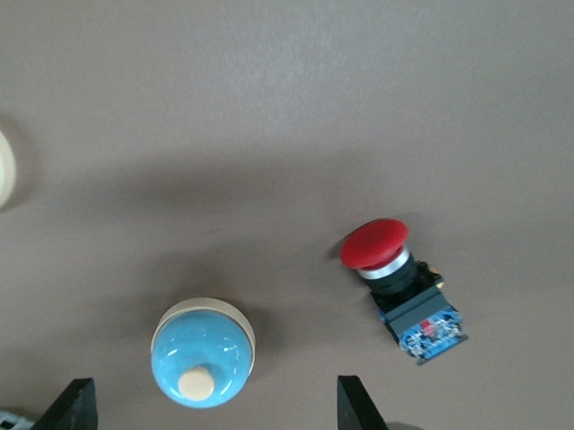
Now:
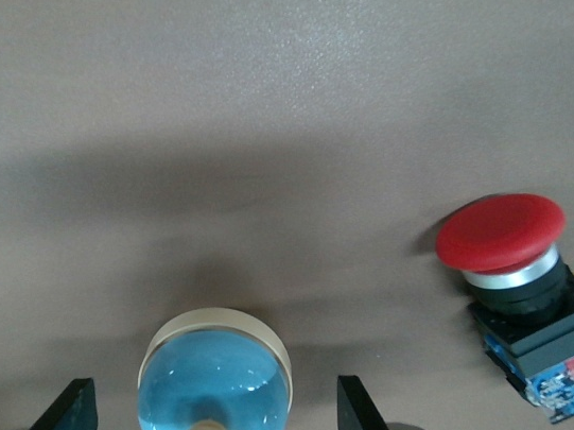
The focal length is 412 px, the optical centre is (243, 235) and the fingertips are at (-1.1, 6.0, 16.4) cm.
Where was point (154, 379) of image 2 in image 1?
[162, 343]
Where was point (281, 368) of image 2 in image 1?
[246, 337]
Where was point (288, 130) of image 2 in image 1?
[251, 161]
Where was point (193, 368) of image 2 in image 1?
[187, 335]
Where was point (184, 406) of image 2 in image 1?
[182, 358]
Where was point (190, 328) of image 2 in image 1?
[186, 310]
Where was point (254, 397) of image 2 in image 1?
[227, 354]
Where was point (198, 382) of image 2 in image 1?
[191, 344]
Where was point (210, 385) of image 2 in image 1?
[198, 346]
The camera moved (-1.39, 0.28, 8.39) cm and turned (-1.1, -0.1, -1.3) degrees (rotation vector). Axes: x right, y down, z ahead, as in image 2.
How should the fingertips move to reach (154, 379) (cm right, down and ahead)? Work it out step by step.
Same point in image 1: (162, 343)
Lens distortion: small
Without the rotation = (162, 343) rotated by (1.1, 0.1, 1.3) degrees = (161, 333)
Shift in y = 333 − 379 = -46 px
Pixels from centre = 333 − 235 = 98 px
Depth = (focal length × move down − pixels from centre × move ahead) ÷ shift = (412 × 0.28 − 98 × 8.39) ÷ (-46) = (115.36 − 822.22) ÷ (-46) = -706.86 ÷ (-46) = 15.4 cm
Right of the camera = (x − centre x) × depth ÷ focal length = (154 − 243) × 15.4 ÷ 412 = -3.3 cm
Down from the camera = (y − centre y) × depth ÷ focal length = (379 − 235) × 15.4 ÷ 412 = 5.4 cm
From the fingertips = (right, down, depth) − fingertips = (-3.3, 5.4, 15.4) − (-1.1, 6.0, 16.4) = (-2.2, -0.6, -1.0) cm
If I closed now, would that point be between the fingertips? maybe
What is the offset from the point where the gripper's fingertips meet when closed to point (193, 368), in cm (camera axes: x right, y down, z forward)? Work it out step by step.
Same point in image 1: (187, 335)
Lens distortion: small
Without the rotation = (187, 335) rotated by (1.1, 0.1, 1.3) degrees = (186, 325)
Shift in y = 325 − 368 = -43 px
Pixels from centre = 325 − 235 = 90 px
Depth = (focal length × move down − pixels from centre × move ahead) ÷ shift = (412 × 0.28 − 90 × 8.39) ÷ (-43) = (115.36 − 755.1) ÷ (-43) = -639.74 ÷ (-43) = 14.9 cm
Right of the camera = (x − centre x) × depth ÷ focal length = (193 − 243) × 14.9 ÷ 412 = -1.8 cm
Down from the camera = (y − centre y) × depth ÷ focal length = (368 − 235) × 14.9 ÷ 412 = 4.8 cm
From the fingertips = (right, down, depth) − fingertips = (-1.8, 4.8, 14.9) − (-1.1, 6.0, 16.4) = (-0.7, -1.2, -1.5) cm
If I closed now, would that point be between the fingertips? maybe
